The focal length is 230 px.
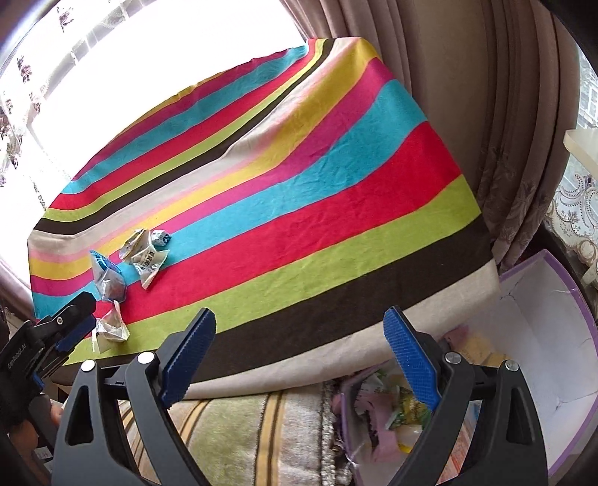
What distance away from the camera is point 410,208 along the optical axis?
218 mm

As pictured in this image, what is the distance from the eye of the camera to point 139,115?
0.447 m

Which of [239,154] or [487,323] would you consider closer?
[487,323]

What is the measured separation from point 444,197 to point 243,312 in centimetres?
22.6

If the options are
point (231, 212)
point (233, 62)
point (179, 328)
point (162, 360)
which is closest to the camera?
point (162, 360)

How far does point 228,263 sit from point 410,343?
206 millimetres

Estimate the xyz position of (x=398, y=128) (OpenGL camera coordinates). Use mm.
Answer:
(108, 132, -210)

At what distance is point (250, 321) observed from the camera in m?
0.195

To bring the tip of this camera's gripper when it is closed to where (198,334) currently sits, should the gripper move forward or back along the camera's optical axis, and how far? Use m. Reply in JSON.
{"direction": "back", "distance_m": 0.040}

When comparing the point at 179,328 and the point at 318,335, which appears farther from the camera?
the point at 179,328

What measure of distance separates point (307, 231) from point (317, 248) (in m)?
0.025

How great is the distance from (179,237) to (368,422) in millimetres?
330

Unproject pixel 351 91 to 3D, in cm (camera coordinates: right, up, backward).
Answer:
(6.7, 20.4, -24.2)

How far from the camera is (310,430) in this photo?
129mm

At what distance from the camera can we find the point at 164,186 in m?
0.413

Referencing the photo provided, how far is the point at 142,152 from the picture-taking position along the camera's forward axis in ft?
1.521

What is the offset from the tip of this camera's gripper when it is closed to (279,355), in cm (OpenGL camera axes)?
(-1.8, -4.9, -4.0)

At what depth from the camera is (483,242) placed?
0.549 feet

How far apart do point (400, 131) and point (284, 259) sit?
18.6 cm

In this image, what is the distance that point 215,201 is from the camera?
1.067 ft

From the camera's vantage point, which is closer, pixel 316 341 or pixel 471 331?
pixel 316 341

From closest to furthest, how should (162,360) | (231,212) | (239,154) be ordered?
1. (162,360)
2. (231,212)
3. (239,154)

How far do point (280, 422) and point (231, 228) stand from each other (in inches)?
8.65

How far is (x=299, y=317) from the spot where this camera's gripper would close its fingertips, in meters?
0.060

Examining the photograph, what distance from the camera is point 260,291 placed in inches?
8.32

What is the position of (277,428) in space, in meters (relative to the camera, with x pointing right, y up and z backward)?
(-0.016, -0.129, -0.127)

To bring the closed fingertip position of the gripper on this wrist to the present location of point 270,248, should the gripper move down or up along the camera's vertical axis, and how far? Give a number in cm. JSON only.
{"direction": "up", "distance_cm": 3.7}
